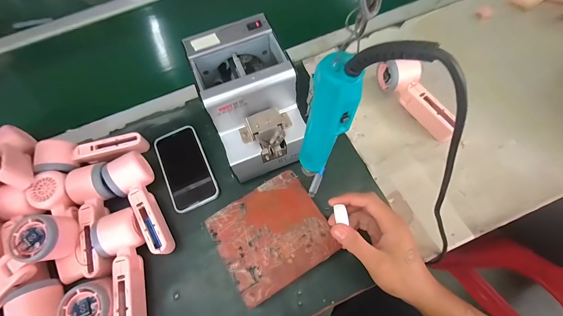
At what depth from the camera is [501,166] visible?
40.2 cm

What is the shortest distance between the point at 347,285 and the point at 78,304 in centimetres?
34.4

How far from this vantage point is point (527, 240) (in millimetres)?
616

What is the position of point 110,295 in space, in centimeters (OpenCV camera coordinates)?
(-22.0, 17.7, 32.3)

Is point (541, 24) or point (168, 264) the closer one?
point (168, 264)

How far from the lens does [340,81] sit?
7.48 inches

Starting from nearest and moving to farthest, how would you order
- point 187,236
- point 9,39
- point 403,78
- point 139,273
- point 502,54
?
point 139,273
point 187,236
point 403,78
point 502,54
point 9,39

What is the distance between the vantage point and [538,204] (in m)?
0.383

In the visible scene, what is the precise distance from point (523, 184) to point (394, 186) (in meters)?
0.183

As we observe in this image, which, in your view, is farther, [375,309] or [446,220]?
[375,309]

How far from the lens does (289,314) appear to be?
349 millimetres

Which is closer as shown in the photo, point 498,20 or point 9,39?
point 498,20

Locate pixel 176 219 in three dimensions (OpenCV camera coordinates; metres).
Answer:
(-0.165, 0.096, 0.401)

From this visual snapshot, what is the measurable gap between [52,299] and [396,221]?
0.458m

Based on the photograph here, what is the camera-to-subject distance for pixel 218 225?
0.359 metres

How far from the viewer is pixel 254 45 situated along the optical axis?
1.223 feet

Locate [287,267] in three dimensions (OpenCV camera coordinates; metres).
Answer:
(0.007, 0.140, 0.331)

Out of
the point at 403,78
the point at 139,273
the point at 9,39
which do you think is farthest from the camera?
the point at 9,39

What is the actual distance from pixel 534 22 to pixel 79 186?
2.978 feet

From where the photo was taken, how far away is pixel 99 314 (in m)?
0.314

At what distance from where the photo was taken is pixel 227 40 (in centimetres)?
35.7

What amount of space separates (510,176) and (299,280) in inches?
13.79

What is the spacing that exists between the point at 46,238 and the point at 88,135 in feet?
0.694
